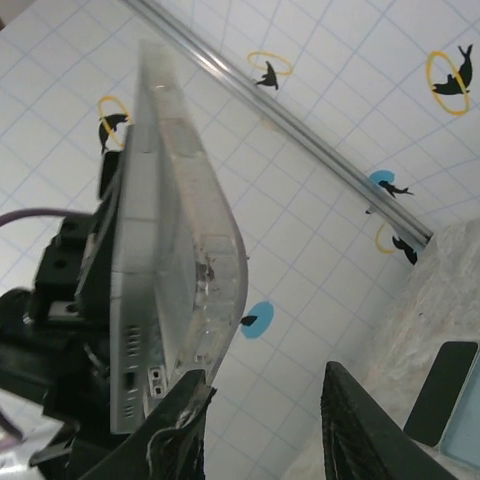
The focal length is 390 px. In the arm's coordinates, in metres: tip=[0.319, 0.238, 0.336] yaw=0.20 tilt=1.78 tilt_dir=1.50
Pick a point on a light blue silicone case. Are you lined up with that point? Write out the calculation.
Light blue silicone case: at (477, 434)
Going straight down, the gripper lands: right of the picture
Gap right in the picture ≈ -0.025 m
Gap up in the picture ≈ 0.311 m
Picture right, in the arm's axes = (cos(yaw), sin(yaw)) = (cos(0.20), sin(0.20)) = (0.980, 0.199)
Picture up, in the arm's axes = (-sin(yaw), cos(yaw)) = (-0.199, 0.980)
Move = gap right * picture right + gap up * picture up = -0.025 * (0.980, 0.199) + 0.311 * (-0.199, 0.980) = (-0.086, 0.300) m
New position = tip + move = (0.319, 0.238) + (-0.086, 0.300) = (0.233, 0.538) m
Length of the move = sqrt((-0.086)^2 + 0.300^2) = 0.312 m
Lined up (within 0.02 m)? 0.312 >= 0.02, so no
